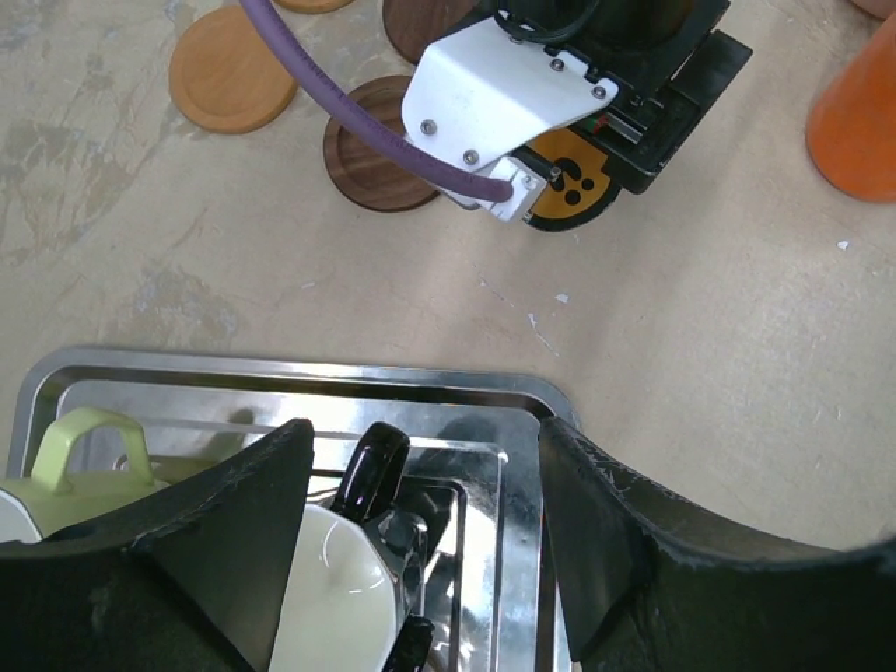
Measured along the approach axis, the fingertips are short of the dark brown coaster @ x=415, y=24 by thirty-one centimetres.
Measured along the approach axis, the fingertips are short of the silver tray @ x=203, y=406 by twelve centimetres.
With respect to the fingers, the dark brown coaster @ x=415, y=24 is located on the left.
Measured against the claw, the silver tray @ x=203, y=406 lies left.
